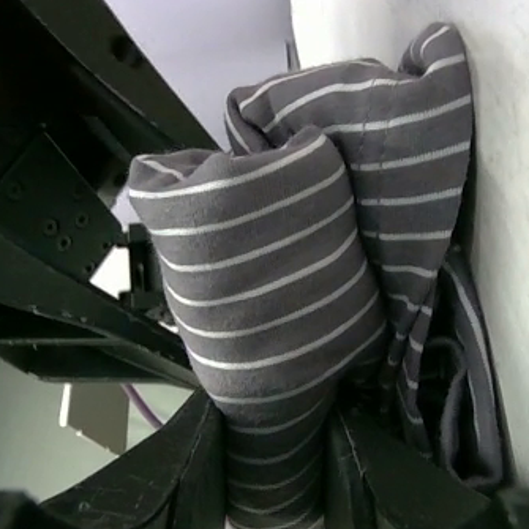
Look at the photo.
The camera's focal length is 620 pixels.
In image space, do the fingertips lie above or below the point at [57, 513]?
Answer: above
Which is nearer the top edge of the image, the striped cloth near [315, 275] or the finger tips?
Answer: the striped cloth near [315, 275]
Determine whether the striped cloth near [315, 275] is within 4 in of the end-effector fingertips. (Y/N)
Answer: Y
